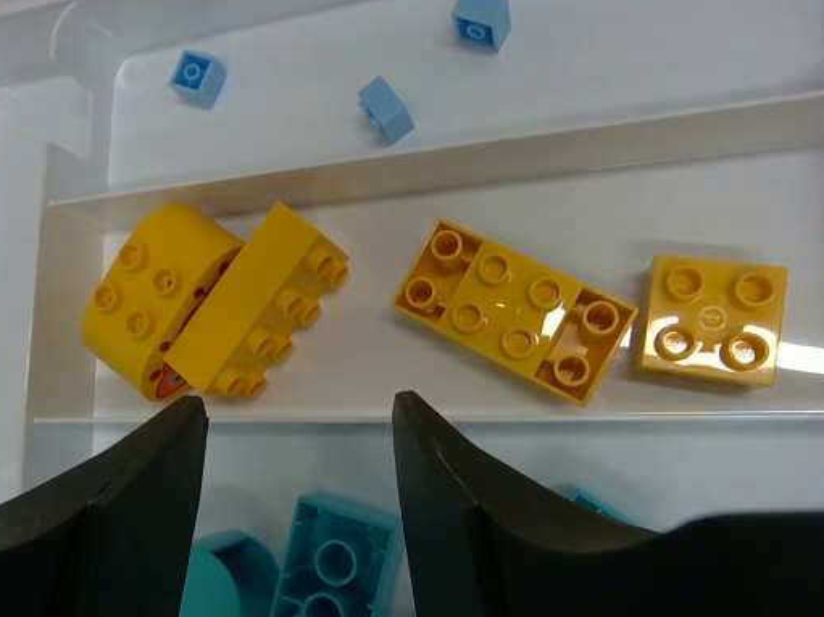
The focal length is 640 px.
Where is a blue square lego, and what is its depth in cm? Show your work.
Pixel: (481, 13)
Opposite edges: (453, 7), (510, 27)
Size in pixels = sqrt((510 - 453)^2 + (27 - 7)^2) = 60 px
Actual size ≈ 2.0 cm
Distance from the camera = focal length * actual size / size in pixels = 640 * 2.0 / 60 = 21.3 cm
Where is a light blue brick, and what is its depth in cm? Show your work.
Pixel: (387, 111)
Opposite edges: (367, 86), (404, 134)
Size in pixels = sqrt((404 - 367)^2 + (134 - 86)^2) = 61 px
Actual size ≈ 2.1 cm
Distance from the camera = focal length * actual size / size in pixels = 640 * 2.1 / 61 = 22.0 cm
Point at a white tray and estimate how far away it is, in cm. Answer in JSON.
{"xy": [649, 118], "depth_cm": 17.0}
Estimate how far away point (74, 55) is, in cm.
25.1
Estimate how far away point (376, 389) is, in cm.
21.4
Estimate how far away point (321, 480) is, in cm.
21.6
